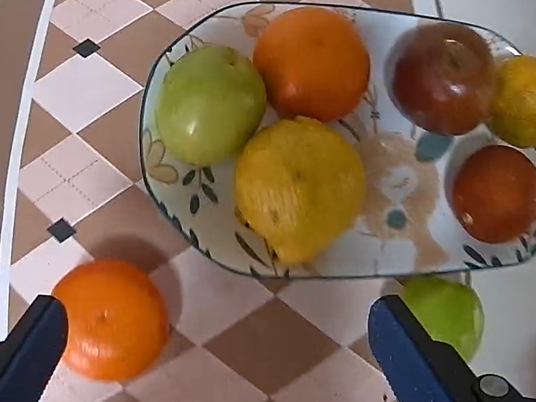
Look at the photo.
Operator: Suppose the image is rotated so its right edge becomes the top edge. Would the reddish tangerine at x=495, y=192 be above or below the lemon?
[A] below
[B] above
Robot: B
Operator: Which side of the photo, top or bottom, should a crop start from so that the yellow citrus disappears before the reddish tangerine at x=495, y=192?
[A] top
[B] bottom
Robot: A
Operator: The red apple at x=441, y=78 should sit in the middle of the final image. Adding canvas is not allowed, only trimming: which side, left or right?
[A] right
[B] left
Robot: B
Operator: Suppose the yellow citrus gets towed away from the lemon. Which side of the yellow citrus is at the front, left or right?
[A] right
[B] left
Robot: A
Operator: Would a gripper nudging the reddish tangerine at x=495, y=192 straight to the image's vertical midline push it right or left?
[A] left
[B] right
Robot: A
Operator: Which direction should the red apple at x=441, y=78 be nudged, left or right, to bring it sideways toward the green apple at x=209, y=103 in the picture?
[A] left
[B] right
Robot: A
